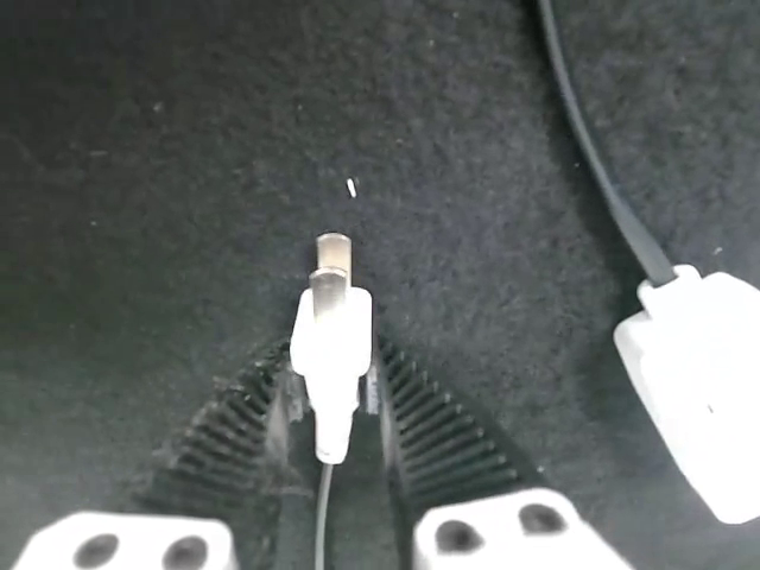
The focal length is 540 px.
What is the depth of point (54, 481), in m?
0.133
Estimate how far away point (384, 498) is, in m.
0.138
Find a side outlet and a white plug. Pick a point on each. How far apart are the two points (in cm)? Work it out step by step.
Side outlet: pixel (701, 404), depth ≈ 11.0 cm
White plug: pixel (330, 322), depth ≈ 10.8 cm
Offset in the image plane ≈ 7.7 cm
Depth offset = 11.0 − 10.8 = 0.2 cm
Distance = √(offset in the image plane² + depth offset²) = √(7.7² + 0.2²) = 7.7 cm
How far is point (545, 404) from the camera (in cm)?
12.8
